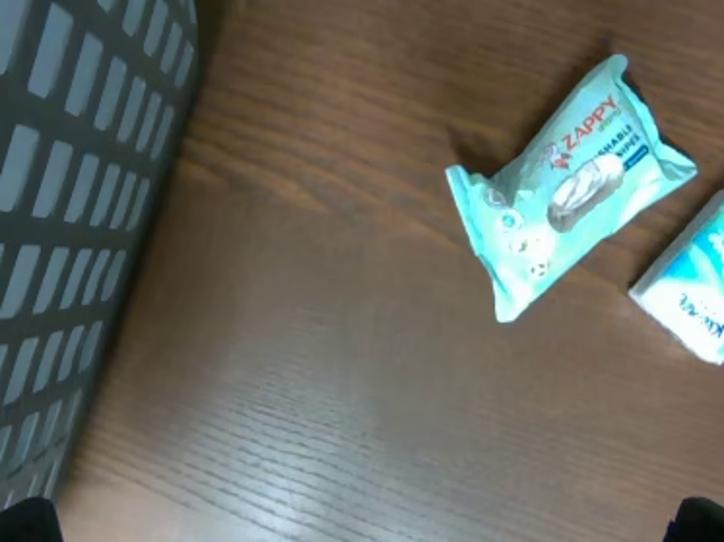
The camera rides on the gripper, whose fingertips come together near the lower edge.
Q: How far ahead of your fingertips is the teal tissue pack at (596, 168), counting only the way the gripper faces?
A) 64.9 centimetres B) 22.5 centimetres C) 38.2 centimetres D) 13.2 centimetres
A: B
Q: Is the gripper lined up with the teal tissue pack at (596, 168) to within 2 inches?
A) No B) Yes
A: A
